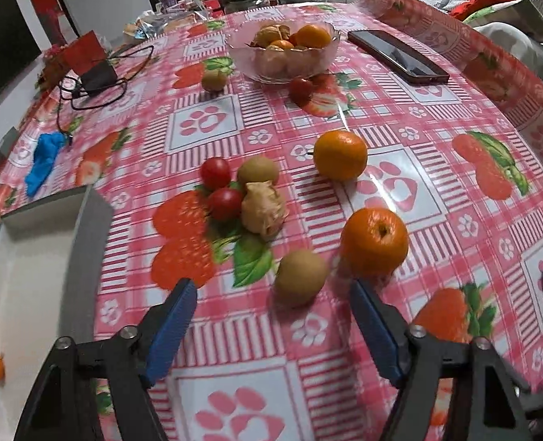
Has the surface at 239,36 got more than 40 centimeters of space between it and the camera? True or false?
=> False
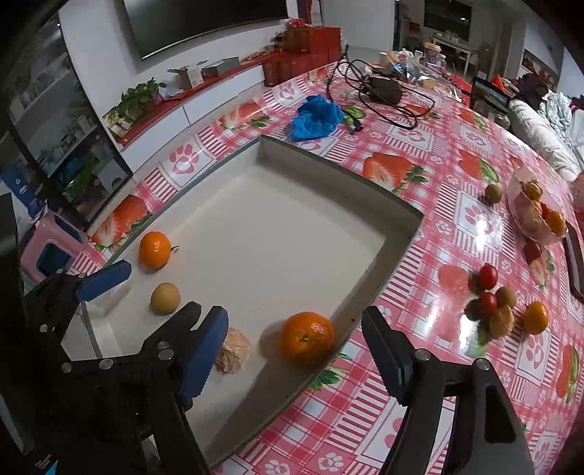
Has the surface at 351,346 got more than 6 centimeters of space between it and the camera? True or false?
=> True
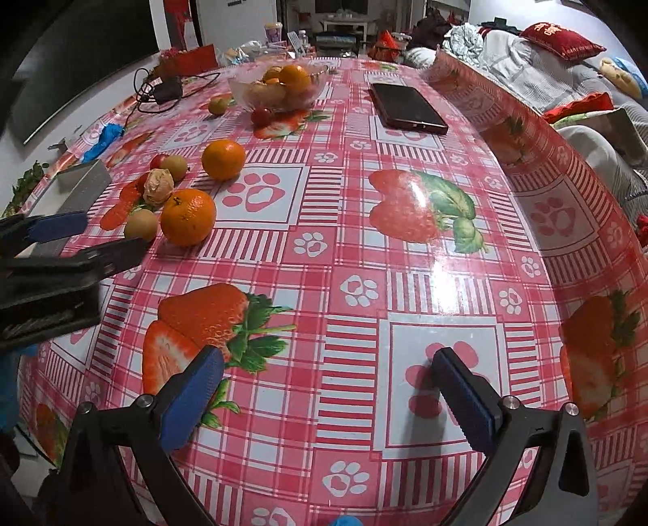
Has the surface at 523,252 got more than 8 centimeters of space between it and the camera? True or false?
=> True
